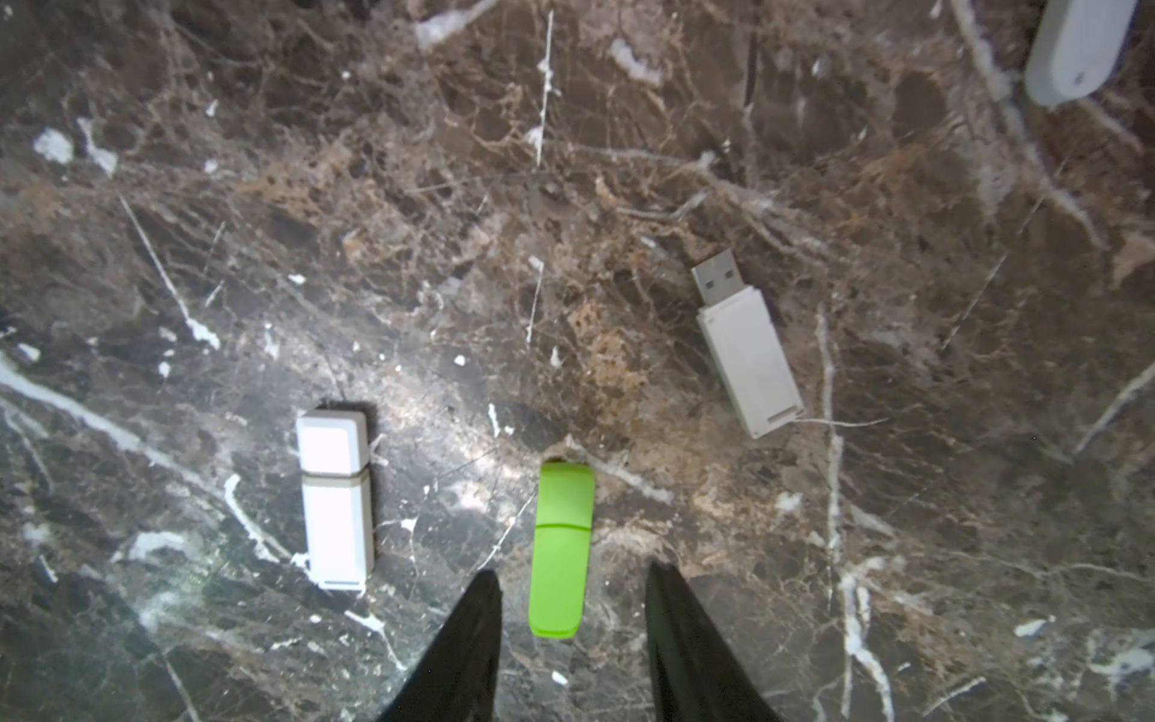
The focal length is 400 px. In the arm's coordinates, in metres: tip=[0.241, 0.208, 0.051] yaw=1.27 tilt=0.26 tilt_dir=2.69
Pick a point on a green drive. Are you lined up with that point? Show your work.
Green drive: at (562, 549)
Spot straight below the gripper: (573, 506)
Offset right in the image ≈ -0.004 m
Offset up in the image ≈ -0.015 m
Image right, in the arm's axes = (cos(yaw), sin(yaw)) = (cos(1.27), sin(1.27)) = (0.296, 0.955)
Image up, in the arm's axes = (-sin(yaw), cos(yaw)) = (-0.955, 0.296)
Move = offset right * image right + offset up * image up = -0.004 * (0.296, 0.955) + (-0.015) * (-0.955, 0.296) = (0.013, -0.008) m
Target = tip + move = (0.241, 0.208) + (0.013, -0.008) = (0.254, 0.200) m
Distance to move = sqrt(0.013^2 + (-0.008)^2) = 0.015 m
Lined up (within 0.02 m)? 0.015 < 0.02, so yes
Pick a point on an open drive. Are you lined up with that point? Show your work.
Open drive: at (748, 355)
Spot straight below the gripper: (573, 506)
Offset right in the image ≈ 0.051 m
Offset up in the image ≈ 0.045 m
Image right, in the arm's axes = (cos(yaw), sin(yaw)) = (cos(1.27), sin(1.27)) = (0.296, 0.955)
Image up, in the arm's axes = (-sin(yaw), cos(yaw)) = (-0.955, 0.296)
Move = offset right * image right + offset up * image up = 0.051 * (0.296, 0.955) + 0.045 * (-0.955, 0.296) = (-0.028, 0.062) m
Target = tip + move = (0.241, 0.208) + (-0.028, 0.062) = (0.213, 0.270) m
Distance to move = sqrt((-0.028)^2 + 0.062^2) = 0.068 m
Lined up (within 0.02 m)? 0.068 >= 0.02, so no
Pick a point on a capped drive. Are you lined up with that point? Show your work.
Capped drive: at (335, 501)
Spot straight below the gripper: (573, 506)
Offset right in the image ≈ -0.075 m
Offset up in the image ≈ 0.002 m
Image right, in the arm's axes = (cos(yaw), sin(yaw)) = (cos(1.27), sin(1.27)) = (0.296, 0.955)
Image up, in the arm's axes = (-sin(yaw), cos(yaw)) = (-0.955, 0.296)
Move = offset right * image right + offset up * image up = -0.075 * (0.296, 0.955) + 0.002 * (-0.955, 0.296) = (-0.024, -0.071) m
Target = tip + move = (0.241, 0.208) + (-0.024, -0.071) = (0.217, 0.137) m
Distance to move = sqrt((-0.024)^2 + (-0.071)^2) = 0.075 m
Lined up (within 0.02 m)? 0.075 >= 0.02, so no
